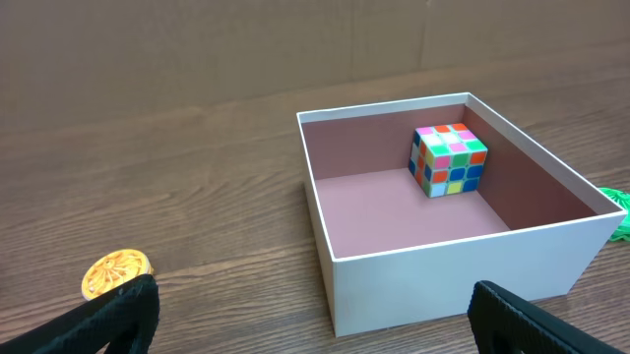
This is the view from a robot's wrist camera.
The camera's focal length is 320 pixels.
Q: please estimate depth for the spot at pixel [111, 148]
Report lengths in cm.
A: 47.0 cm
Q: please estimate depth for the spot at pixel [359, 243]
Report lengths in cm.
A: 30.3 cm
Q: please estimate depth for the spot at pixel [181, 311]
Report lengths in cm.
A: 25.7 cm
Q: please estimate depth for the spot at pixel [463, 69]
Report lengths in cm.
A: 63.7 cm
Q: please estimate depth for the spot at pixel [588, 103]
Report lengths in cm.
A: 49.6 cm
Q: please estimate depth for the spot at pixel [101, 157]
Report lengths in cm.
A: 45.1 cm
